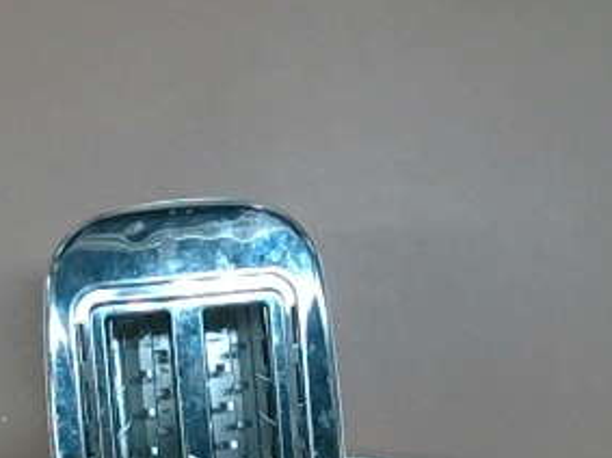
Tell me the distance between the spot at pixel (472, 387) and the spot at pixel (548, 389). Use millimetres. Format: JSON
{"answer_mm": 58}

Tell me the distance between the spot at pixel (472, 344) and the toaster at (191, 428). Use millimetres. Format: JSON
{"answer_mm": 281}

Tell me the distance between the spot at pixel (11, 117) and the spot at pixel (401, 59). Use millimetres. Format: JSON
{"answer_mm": 295}

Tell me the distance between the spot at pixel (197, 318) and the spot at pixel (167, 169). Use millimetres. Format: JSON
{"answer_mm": 215}

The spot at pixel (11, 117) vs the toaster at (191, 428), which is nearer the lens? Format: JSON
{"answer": "toaster at (191, 428)"}

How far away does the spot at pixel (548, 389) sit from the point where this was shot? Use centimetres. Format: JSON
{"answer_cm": 64.9}

